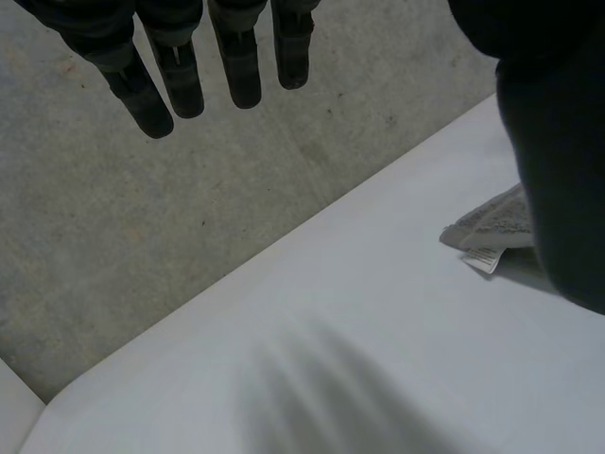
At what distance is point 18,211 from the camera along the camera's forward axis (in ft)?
1.80

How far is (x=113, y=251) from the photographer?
0.60 m

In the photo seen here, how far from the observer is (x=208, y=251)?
649mm

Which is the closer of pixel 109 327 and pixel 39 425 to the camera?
pixel 39 425

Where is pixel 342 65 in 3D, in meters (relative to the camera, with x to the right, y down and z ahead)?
(0.074, -0.312, 0.700)

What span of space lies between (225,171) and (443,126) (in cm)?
47.6

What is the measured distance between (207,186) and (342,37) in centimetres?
37.9

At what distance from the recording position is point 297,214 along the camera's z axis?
69.8 centimetres

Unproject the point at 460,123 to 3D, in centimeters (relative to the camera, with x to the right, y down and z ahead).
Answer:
(31.8, -21.6, 74.6)

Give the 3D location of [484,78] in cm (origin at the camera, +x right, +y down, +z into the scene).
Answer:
(40.2, -33.6, 81.8)

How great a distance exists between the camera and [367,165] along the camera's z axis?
738mm

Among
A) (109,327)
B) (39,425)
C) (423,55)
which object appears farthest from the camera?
(423,55)

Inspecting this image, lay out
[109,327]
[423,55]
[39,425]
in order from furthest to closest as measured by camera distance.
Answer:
[423,55], [109,327], [39,425]

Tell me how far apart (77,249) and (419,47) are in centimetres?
73.7

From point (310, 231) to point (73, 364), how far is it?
1.453 feet

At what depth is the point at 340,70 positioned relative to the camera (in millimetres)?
700

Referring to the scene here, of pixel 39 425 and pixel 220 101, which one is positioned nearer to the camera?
pixel 39 425

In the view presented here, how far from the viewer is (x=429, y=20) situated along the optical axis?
75.5 centimetres

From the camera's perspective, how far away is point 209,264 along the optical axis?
651mm

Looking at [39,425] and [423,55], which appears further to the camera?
[423,55]

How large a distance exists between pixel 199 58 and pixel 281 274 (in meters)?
0.38

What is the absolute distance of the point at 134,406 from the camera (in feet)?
1.35

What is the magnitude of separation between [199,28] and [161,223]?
0.33 metres
